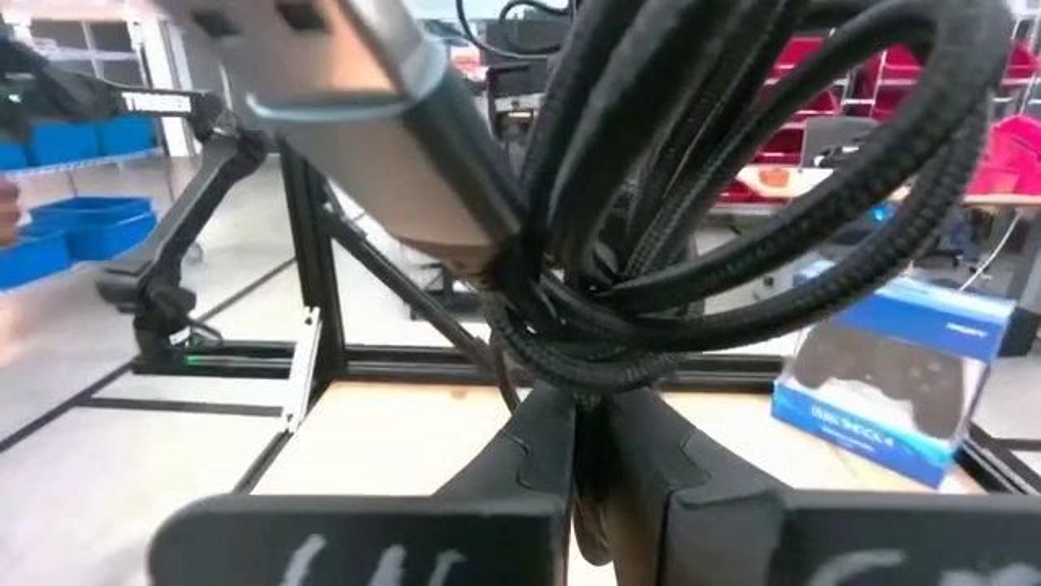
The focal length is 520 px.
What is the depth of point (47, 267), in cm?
271.8
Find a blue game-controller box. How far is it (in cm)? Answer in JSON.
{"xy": [880, 381], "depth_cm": 53.1}
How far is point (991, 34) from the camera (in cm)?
5.2
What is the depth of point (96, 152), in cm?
289.8
